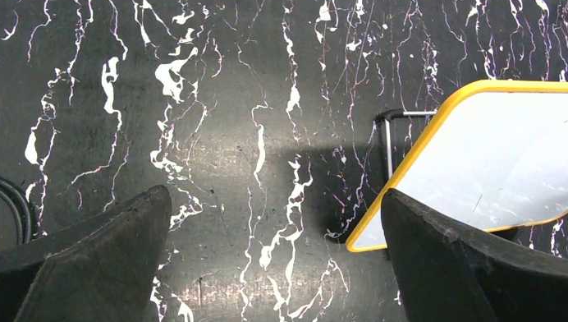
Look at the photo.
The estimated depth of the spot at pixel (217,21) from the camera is 35.3 cm.
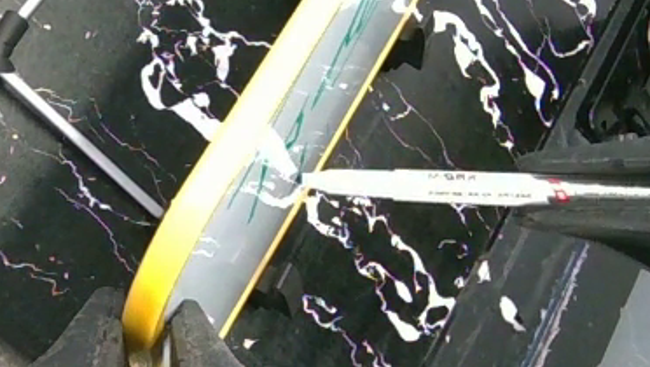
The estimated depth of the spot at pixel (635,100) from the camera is 54.4 cm.
